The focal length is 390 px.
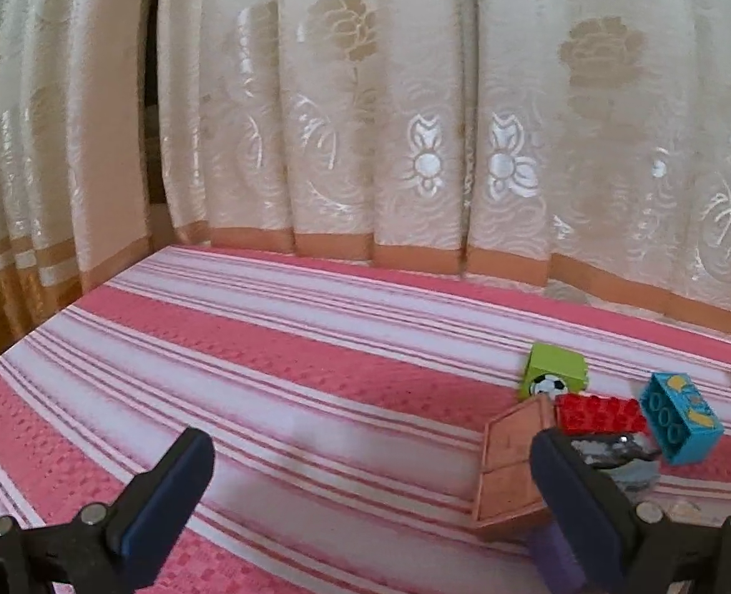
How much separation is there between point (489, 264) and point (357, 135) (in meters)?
0.188

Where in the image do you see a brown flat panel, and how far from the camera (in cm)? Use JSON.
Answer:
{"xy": [510, 471], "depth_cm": 15.5}

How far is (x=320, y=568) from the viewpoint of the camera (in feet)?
0.440

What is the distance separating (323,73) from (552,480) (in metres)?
0.384

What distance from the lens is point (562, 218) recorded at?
1.173ft

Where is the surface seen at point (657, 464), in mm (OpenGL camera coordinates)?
(147, -81, -136)

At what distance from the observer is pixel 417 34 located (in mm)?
280

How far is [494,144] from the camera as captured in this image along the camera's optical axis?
31.1cm

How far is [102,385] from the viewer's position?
8.99 inches

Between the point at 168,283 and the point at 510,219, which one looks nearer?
the point at 510,219

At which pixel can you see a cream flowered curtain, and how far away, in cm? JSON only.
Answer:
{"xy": [444, 84], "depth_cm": 29.8}

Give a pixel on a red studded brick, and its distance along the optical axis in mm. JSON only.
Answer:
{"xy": [600, 413], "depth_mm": 190}

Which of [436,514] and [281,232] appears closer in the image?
[436,514]

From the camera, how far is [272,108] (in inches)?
14.33

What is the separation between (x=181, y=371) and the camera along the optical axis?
25.0 centimetres

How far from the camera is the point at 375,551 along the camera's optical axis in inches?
5.62

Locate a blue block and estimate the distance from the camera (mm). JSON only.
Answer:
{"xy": [680, 418], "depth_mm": 171}

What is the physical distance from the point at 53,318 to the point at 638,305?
2.080ft

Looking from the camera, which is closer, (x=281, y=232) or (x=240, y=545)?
(x=240, y=545)

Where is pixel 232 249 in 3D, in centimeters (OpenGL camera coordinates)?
(-16.9, 6.2, -46.3)

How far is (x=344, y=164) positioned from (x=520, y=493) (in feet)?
1.116
